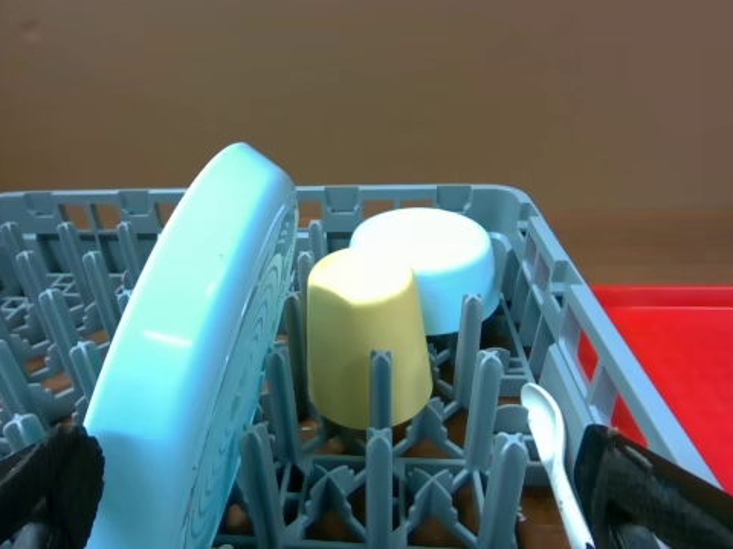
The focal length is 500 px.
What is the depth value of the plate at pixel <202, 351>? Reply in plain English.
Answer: Somewhere near 10.8 cm.
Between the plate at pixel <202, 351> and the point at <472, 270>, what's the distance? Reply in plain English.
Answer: Looks like 23.8 cm.
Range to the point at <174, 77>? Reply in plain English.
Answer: About 54.1 cm.
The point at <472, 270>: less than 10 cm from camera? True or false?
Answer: False
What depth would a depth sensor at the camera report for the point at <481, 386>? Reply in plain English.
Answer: Looks like 24.2 cm.
